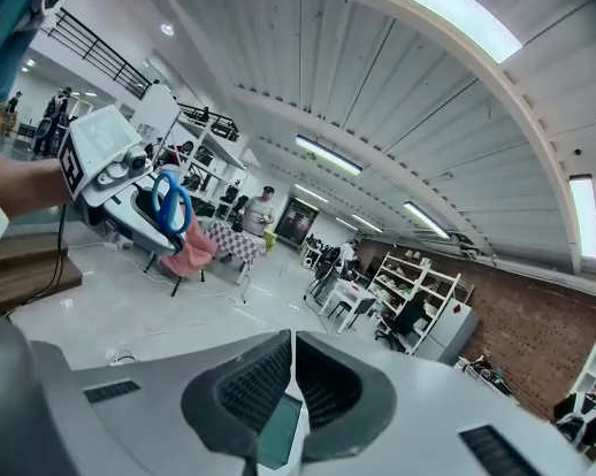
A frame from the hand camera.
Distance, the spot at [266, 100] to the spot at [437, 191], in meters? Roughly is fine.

Looks like 3.46 meters.

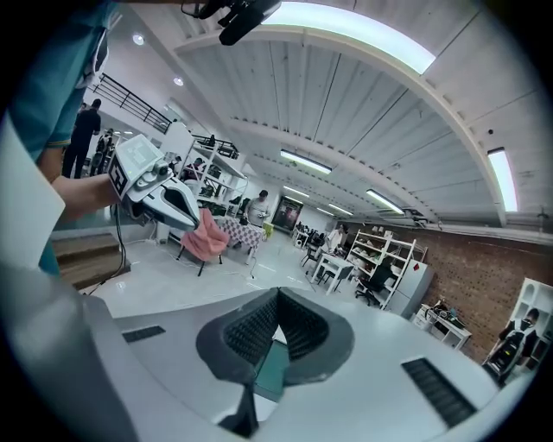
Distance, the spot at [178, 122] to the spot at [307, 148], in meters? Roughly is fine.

Looks like 7.97 meters.

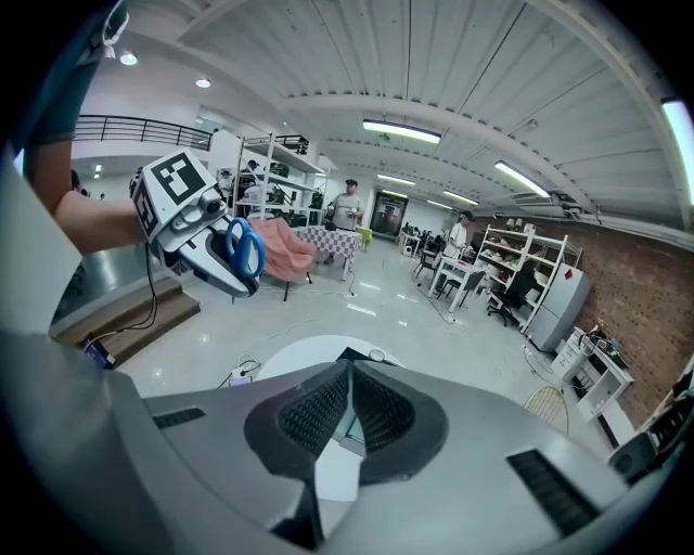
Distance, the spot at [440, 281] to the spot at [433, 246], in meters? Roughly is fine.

Looks like 2.74 meters.

